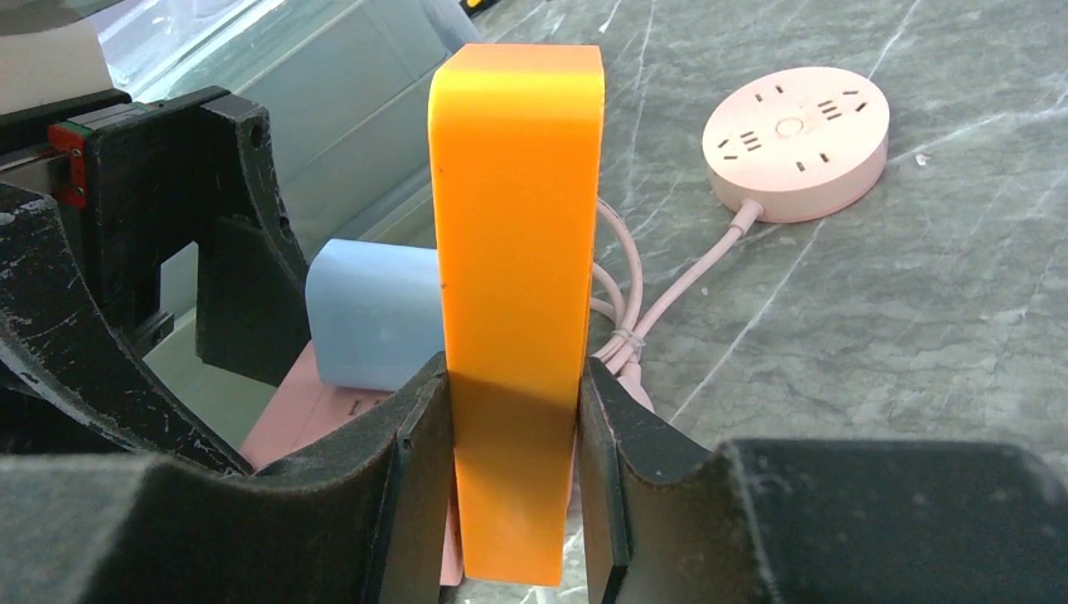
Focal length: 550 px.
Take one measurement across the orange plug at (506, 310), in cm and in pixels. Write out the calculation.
Physical size ≈ 3.1 cm
Opposite edges: (442, 306), (588, 317)
Size in the image = √((588 − 442)² + (317 − 306)²) = 146 px
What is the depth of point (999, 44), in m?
0.322
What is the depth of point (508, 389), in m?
0.126
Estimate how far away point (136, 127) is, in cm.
13.8
